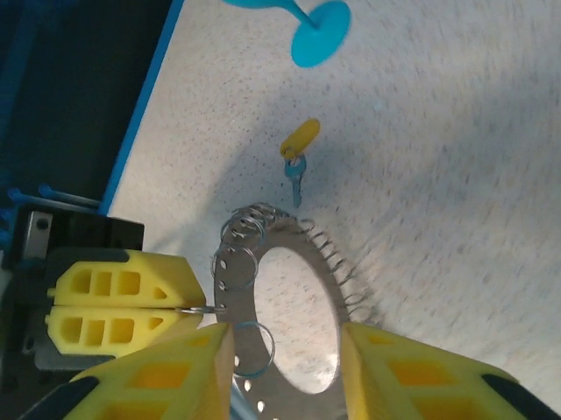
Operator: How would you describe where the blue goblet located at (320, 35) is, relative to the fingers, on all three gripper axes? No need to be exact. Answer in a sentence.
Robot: Move 4 centimetres to the right, 8 centimetres up and 33 centimetres forward.
